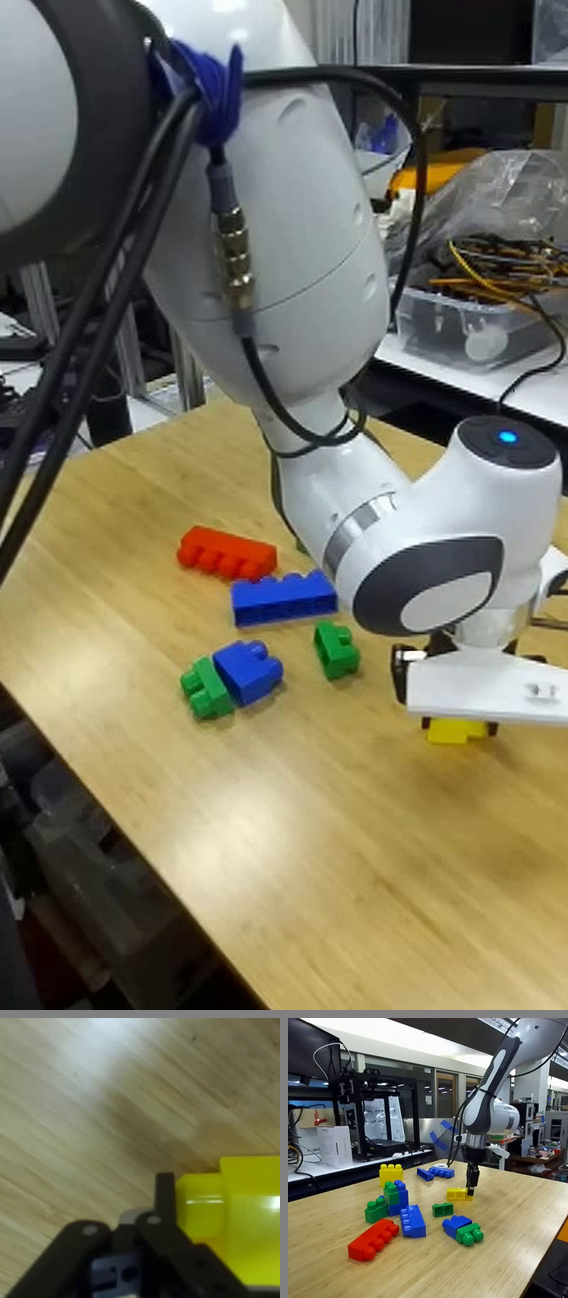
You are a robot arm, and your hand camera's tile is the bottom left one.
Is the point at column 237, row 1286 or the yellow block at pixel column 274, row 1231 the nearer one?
point at column 237, row 1286
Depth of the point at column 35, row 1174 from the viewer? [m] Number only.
0.186
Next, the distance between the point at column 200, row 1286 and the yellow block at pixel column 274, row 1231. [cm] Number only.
7.6
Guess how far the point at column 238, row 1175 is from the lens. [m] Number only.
0.160
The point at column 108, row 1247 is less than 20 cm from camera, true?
Yes.
